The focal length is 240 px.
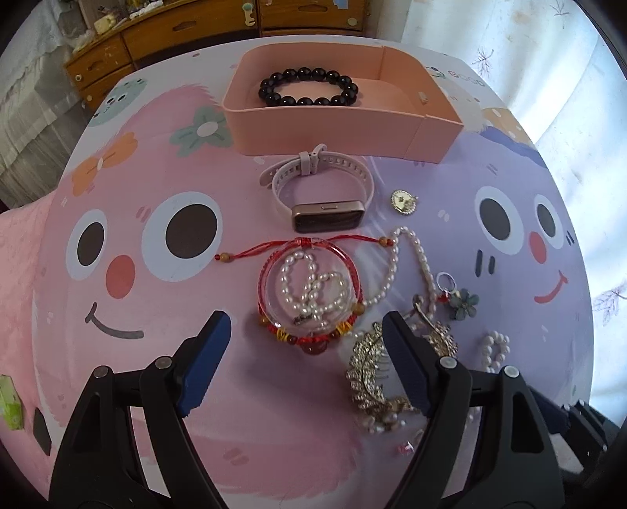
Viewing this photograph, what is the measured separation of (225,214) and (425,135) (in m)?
0.16

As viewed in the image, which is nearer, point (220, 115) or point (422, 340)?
point (422, 340)

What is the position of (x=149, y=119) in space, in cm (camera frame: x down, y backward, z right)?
(-14.7, -20.6, -18.4)

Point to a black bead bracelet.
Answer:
(309, 88)

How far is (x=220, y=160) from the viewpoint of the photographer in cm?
17.9

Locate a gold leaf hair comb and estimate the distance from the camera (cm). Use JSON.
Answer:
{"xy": [364, 364], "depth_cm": 12.3}

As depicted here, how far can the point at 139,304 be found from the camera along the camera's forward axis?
13.6 cm

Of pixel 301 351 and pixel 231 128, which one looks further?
pixel 231 128

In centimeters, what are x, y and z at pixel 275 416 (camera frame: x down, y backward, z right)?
(10.0, -11.5, -1.9)

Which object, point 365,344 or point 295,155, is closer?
point 365,344

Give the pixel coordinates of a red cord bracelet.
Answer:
(352, 269)

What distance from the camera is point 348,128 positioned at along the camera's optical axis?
0.503 ft

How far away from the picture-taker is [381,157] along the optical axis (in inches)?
7.14

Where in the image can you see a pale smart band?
[325, 192]

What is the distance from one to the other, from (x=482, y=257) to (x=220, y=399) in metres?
0.21

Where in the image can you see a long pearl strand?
(423, 266)

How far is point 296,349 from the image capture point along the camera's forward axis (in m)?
0.13

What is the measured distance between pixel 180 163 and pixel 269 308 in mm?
144

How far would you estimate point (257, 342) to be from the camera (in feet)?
0.43

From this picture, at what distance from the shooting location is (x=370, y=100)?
0.21 meters

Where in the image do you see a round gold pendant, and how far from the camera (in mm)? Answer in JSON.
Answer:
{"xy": [403, 201], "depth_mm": 161}

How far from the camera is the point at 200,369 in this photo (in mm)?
76

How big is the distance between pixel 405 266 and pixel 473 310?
58mm
